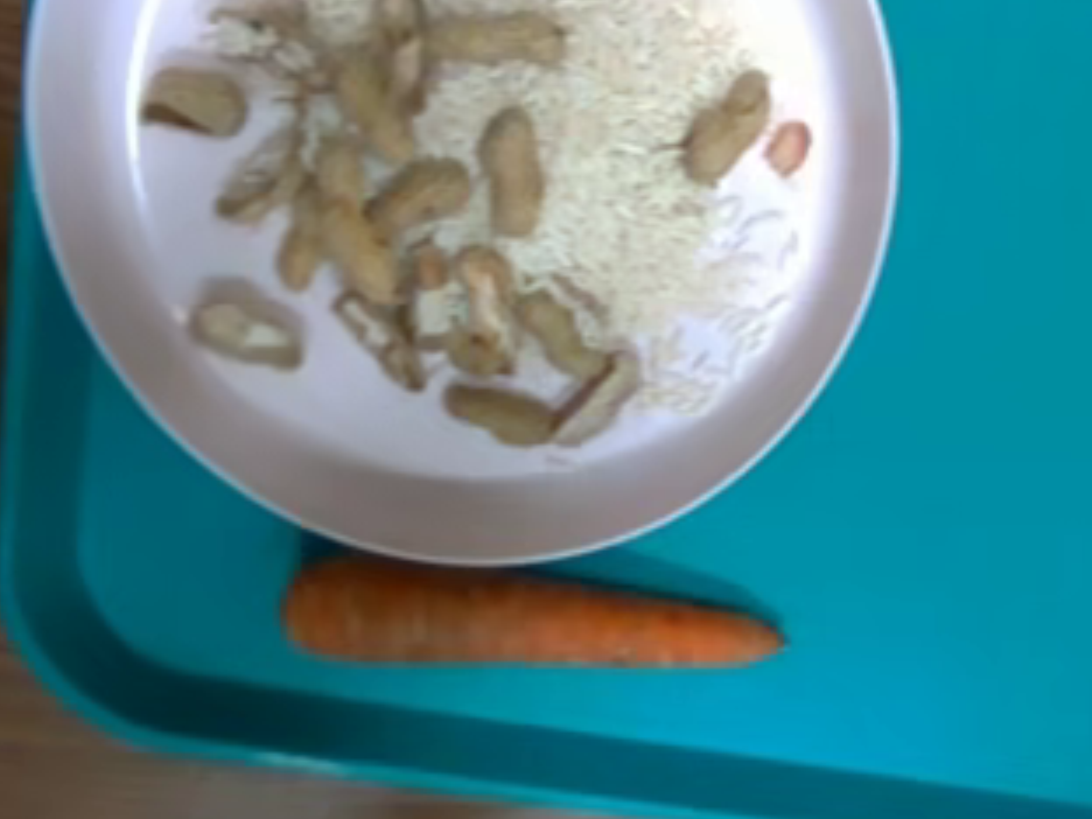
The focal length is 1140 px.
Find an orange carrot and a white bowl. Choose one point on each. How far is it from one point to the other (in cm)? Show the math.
Orange carrot: pixel (369, 610), depth ~ 27.4 cm
White bowl: pixel (337, 449), depth ~ 27.8 cm
Difference in the image plane ~ 4.0 cm
Depth difference = 27.8 - 27.4 = 0.4 cm
Distance = sqrt(difference in the image plane**2 + depth difference**2) = sqrt(4.0**2 + 0.4**2) = 4.0 cm
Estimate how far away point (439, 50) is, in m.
0.239
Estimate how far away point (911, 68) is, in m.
0.275
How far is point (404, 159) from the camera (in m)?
0.246
